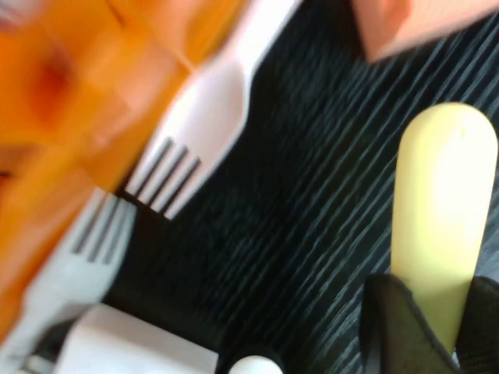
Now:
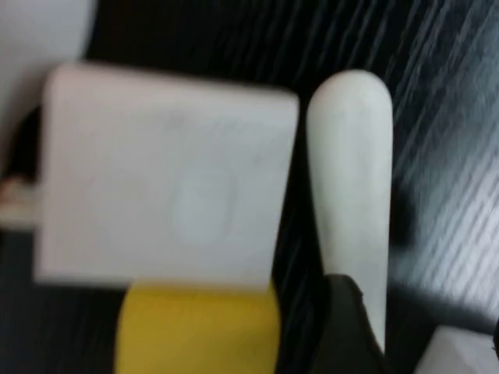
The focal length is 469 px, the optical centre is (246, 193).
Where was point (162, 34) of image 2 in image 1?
[144, 294]
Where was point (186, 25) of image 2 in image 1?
[160, 293]
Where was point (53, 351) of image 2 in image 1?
out of view
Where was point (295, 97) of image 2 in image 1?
[215, 356]
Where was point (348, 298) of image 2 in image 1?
on the gripper
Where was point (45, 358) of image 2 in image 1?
out of view
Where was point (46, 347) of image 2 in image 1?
out of view
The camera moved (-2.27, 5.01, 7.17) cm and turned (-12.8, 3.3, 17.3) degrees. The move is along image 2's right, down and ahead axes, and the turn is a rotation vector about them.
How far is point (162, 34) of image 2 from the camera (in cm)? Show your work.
Same point in image 1: (144, 294)
Lens distortion: small
Corrected for the turn = (144, 294) rotated by (12.8, -3.3, -17.3) degrees = (138, 219)
Parallax in y = 219 - 34 = 185 px
Pixels from centre = 219 - 193 = 26 px
Depth = (focal length * move down - pixels from centre * move ahead) / parallax = (469 * 5.01 - 26 * 7.17) / 185 = (2349.69 - 186.42) / 185 = 2163.27 / 185 = 11.7 cm
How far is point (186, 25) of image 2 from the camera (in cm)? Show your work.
Same point in image 1: (160, 293)
Lens distortion: small
Corrected for the turn = (160, 293) rotated by (12.8, -3.3, -17.3) degrees = (153, 213)
Parallax in y = 213 - 25 = 188 px
Pixels from centre = 213 - 193 = 20 px
Depth = (focal length * move down - pixels from centre * move ahead) / parallax = (469 * 5.01 - 20 * 7.17) / 188 = (2349.69 - 143.4) / 188 = 2206.29 / 188 = 11.7 cm
